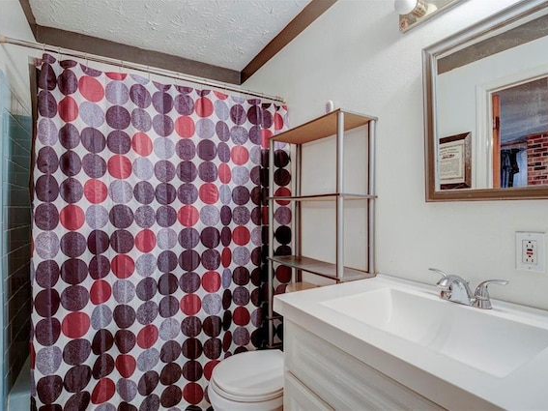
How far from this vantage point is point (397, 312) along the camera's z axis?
1.06 meters

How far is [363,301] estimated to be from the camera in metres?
1.05

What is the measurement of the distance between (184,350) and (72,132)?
1273 millimetres

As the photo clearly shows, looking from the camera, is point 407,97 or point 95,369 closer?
point 407,97

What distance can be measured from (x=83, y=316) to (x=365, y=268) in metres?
1.38

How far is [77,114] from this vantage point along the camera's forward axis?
4.55 ft

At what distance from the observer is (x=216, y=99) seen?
1.72 metres

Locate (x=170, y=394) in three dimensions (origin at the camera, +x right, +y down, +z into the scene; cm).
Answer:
(-57, 103, 158)

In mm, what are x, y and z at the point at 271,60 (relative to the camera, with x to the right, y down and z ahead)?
(-21, -1083, 2148)

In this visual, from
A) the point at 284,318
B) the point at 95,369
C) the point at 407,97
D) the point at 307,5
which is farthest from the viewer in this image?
the point at 307,5

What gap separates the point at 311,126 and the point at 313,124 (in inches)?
1.1

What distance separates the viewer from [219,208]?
5.64ft

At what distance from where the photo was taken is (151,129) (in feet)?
5.10

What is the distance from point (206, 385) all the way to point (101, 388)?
53 cm

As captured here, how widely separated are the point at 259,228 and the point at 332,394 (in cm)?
117

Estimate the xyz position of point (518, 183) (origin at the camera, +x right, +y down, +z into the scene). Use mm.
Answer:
(727, -66, 857)

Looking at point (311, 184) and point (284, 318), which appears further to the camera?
point (311, 184)

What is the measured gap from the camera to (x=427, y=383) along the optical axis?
1.76 ft

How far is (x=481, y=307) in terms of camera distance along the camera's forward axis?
873mm

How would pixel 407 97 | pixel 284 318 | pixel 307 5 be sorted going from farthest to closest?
pixel 307 5
pixel 407 97
pixel 284 318

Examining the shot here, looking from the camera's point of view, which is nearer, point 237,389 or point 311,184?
point 237,389

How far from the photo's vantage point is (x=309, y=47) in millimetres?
1766

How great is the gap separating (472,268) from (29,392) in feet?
6.56
